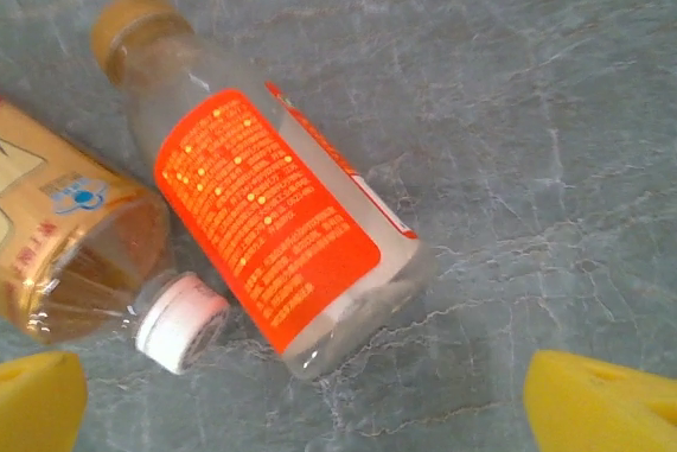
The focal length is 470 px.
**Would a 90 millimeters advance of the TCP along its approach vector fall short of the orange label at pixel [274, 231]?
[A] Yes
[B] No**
B

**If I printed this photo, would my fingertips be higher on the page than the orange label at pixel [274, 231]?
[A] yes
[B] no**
B

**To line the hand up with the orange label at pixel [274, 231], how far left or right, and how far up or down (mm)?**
left by 8 millimeters, then up by 6 millimeters

